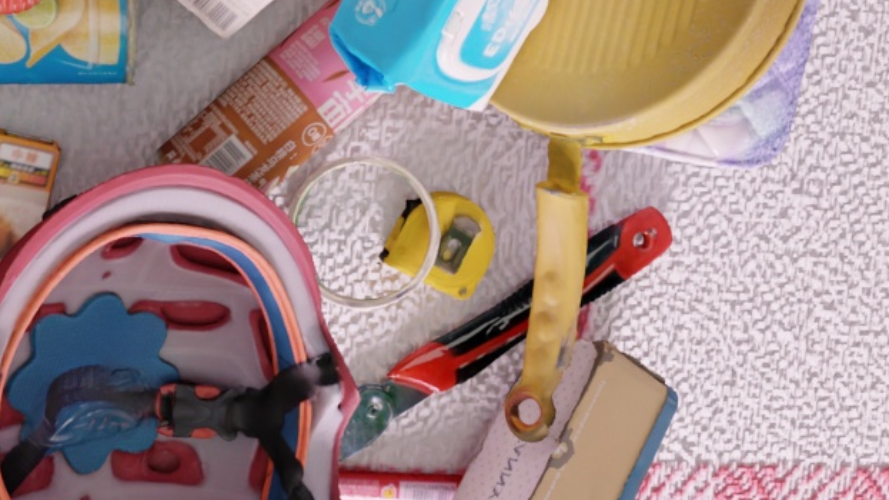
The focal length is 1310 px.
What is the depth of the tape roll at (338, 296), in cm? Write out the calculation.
Endpoints: (365, 155), (365, 309)
Physical span ≈ 8.6 cm
Apparent span = 309 − 155 = 154 px
Distance from the camera = focal length × physical span / apparent span = 1310 × 8.6 / 154 = 73.2 cm
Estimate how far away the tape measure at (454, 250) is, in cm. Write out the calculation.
Endpoints: (397, 218), (489, 265)
Physical span ≈ 5.9 cm
Apparent span = √((489 − 397)² + (265 − 218)²) = 103 px
Distance from the camera = focal length × physical span / apparent span = 1310 × 5.9 / 103 = 75.0 cm
